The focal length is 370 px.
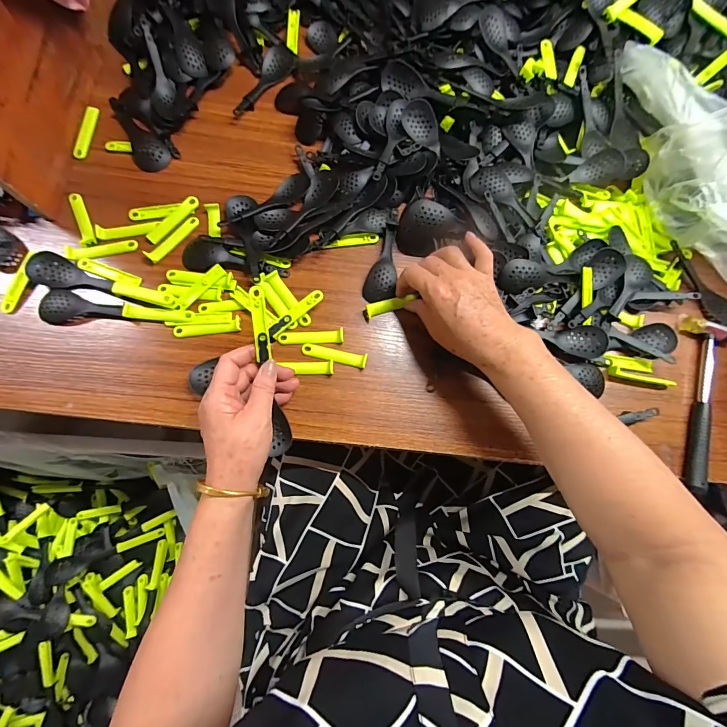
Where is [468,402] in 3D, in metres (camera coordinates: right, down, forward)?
(0.122, 0.046, 0.428)

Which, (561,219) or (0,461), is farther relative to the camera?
(0,461)

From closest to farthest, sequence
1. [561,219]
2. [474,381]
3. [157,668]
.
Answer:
[157,668] → [474,381] → [561,219]

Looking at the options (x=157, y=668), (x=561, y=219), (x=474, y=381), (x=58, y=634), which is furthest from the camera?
(x=58, y=634)

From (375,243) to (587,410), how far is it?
0.990 feet

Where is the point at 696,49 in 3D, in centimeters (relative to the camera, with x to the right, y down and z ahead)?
(43.0, -40.5, 47.4)

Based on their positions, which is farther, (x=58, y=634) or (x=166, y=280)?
(x=58, y=634)

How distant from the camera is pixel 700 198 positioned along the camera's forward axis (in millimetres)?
413

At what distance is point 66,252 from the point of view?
43.5cm

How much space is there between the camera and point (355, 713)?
0.697 ft

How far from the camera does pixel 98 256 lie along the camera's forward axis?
44.5cm

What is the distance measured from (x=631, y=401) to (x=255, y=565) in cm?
49.5

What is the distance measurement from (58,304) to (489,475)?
1.888ft

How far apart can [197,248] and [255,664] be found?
48.4cm

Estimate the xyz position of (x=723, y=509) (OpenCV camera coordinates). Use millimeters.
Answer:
(929, 377, 947)

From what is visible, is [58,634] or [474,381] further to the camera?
[58,634]

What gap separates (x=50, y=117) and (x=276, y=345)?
39.1cm

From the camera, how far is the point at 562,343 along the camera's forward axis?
433 millimetres

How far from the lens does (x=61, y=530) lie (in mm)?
660

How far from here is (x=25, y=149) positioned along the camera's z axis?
41.5cm

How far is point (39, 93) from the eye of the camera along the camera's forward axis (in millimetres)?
425

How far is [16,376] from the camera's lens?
0.408 meters

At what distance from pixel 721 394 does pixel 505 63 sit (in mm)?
504
